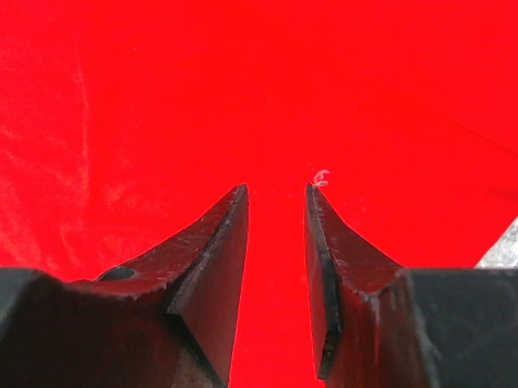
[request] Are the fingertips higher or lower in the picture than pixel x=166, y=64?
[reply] Lower.
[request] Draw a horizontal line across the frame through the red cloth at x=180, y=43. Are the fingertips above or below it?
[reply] Below.
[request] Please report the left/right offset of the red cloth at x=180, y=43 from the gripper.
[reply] Left by 59 millimeters.
